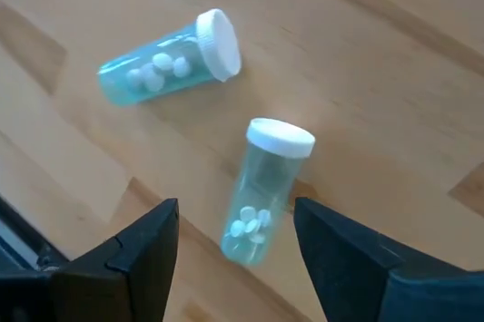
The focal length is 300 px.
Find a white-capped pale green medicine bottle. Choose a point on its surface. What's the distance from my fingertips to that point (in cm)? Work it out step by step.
Where the fingertips would meet: at (243, 209), depth ≈ 10.9 cm
White-capped pale green medicine bottle: at (281, 143), depth ≈ 11.2 cm
Ahead = object depth - fingertip depth = 11.2 - 10.9 = 0.3 cm
Right of the fingertips ≈ 1.5 cm
Down from the fingertips ≈ -2.4 cm
Distance = √(ahead² + right² + down²) = √(0.3² + 1.5² + (-2.4)²) = 2.8 cm
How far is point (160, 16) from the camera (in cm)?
14.0
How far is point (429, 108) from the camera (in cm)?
10.9
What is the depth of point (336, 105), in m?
0.120
